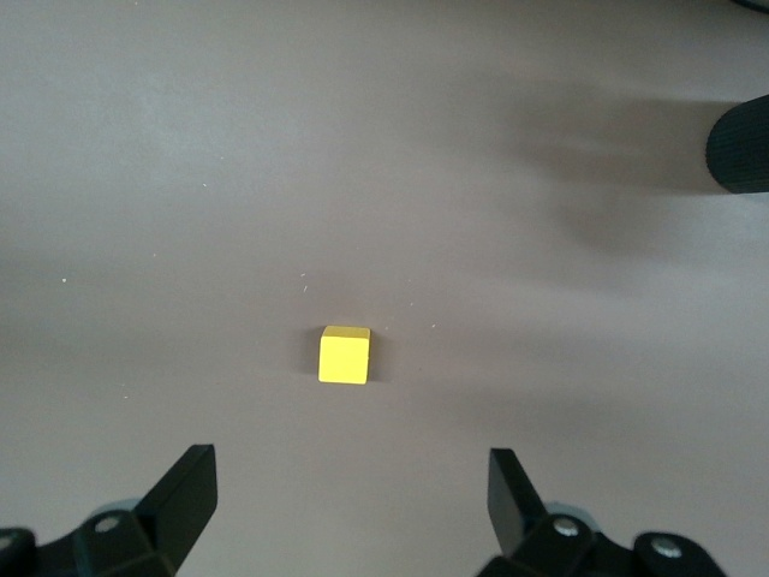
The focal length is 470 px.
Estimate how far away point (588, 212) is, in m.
0.506
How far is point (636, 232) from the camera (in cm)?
51.0
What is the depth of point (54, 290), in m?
0.514
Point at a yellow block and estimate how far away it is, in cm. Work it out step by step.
Position in the image: (343, 343)
Endpoints: (319, 352), (368, 356)
Size in pixels = sqrt((368 - 319)^2 + (356 - 352)^2) = 49 px
Real size: about 5.0 cm
Depth = focal length * real size / size in pixels = 470 * 5.0 / 49 = 48.0 cm
